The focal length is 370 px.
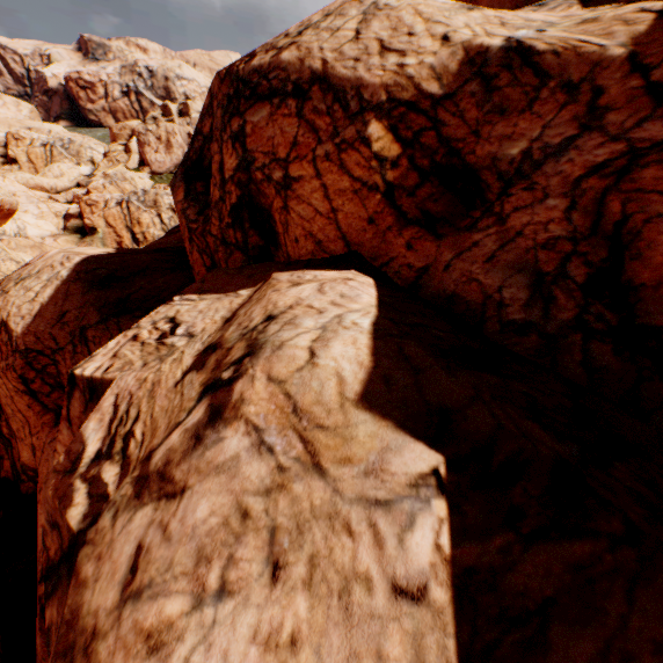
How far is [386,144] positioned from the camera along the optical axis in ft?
27.4

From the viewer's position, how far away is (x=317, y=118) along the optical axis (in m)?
8.99

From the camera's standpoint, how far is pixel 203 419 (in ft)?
18.8

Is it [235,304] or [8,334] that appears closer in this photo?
[235,304]

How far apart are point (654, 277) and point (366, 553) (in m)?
6.46

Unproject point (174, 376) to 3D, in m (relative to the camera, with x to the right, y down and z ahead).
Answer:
(-3.03, 0.87, 7.32)

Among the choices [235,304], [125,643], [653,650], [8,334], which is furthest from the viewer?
[8,334]

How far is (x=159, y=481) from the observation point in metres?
5.30

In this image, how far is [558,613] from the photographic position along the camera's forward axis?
337 centimetres

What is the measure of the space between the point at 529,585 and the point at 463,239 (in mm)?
6488

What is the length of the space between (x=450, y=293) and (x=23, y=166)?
79.9m

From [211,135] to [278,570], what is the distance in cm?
1442

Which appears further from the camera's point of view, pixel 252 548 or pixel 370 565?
pixel 252 548

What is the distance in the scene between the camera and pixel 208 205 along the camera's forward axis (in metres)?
14.0

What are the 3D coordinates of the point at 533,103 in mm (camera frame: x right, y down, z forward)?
(4118, -4623, 7409)

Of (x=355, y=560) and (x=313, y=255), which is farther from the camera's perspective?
(x=313, y=255)

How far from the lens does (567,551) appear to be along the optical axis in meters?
3.65

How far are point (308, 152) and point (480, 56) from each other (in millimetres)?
4226

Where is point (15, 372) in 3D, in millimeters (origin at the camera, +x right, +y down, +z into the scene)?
(-12358, 1622, 15077)

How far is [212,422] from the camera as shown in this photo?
219 inches

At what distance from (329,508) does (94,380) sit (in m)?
6.38

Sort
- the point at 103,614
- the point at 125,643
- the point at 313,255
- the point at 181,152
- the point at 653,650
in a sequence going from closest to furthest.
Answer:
the point at 653,650 < the point at 125,643 < the point at 103,614 < the point at 313,255 < the point at 181,152

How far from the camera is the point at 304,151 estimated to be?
9.22m
